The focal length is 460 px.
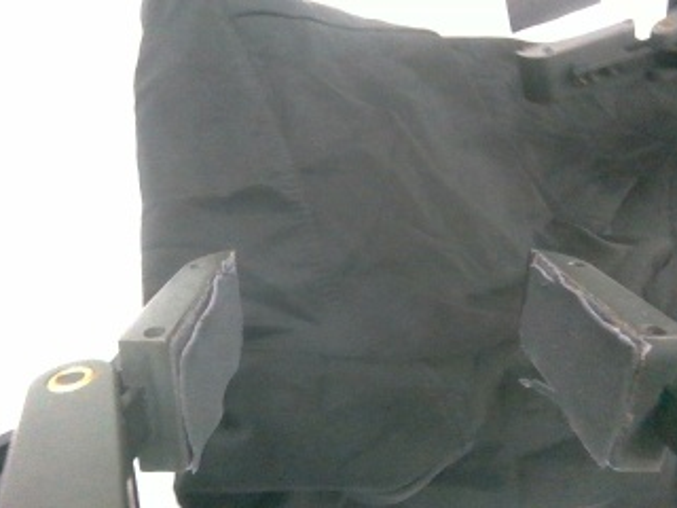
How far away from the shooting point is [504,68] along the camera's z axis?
250 millimetres

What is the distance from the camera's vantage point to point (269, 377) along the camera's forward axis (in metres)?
0.156

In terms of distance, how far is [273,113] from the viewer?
0.642 feet

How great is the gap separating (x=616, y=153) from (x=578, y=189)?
0.041m

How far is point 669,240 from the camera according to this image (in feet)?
0.769

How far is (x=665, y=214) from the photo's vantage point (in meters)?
0.242

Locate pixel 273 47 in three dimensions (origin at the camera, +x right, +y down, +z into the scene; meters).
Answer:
(-0.029, -0.094, 0.209)

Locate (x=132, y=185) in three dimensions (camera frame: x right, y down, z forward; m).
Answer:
(-0.074, -0.025, 0.164)

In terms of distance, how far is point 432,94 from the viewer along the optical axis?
0.753 feet

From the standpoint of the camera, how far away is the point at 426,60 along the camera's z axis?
23.7 cm

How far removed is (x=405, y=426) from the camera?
0.163 m

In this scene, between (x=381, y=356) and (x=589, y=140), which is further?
(x=589, y=140)

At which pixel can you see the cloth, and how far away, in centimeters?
[364, 212], 19.2 centimeters

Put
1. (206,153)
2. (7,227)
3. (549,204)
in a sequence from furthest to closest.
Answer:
(549,204) > (206,153) > (7,227)

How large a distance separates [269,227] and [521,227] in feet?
0.387

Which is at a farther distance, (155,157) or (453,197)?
(453,197)

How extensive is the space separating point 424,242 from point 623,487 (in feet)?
0.395

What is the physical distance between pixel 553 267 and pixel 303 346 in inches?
3.83
